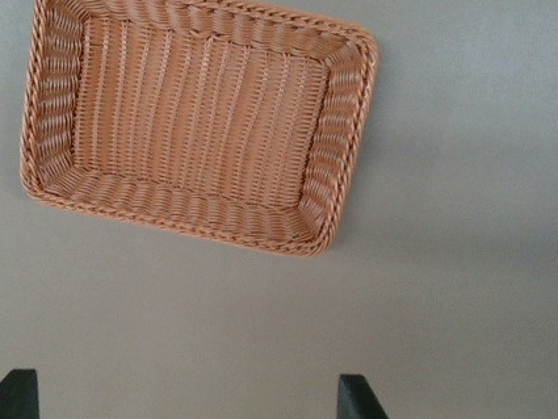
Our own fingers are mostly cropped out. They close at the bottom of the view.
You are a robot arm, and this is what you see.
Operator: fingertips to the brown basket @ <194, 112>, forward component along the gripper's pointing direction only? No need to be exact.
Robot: 43 cm.
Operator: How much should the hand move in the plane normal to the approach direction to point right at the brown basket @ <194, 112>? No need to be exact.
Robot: Left: 2 cm / up: 14 cm.
